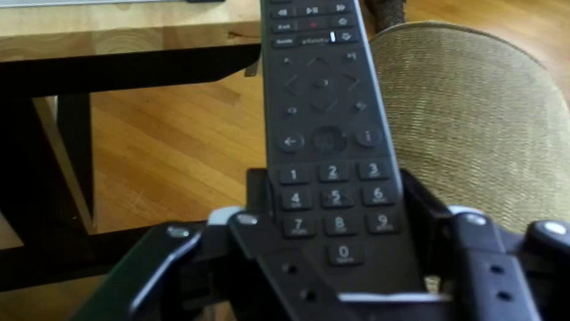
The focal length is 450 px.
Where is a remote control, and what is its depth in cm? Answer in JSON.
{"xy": [339, 213], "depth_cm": 14.8}
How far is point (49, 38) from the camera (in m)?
0.389
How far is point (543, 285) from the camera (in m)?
0.115
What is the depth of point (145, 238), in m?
0.115
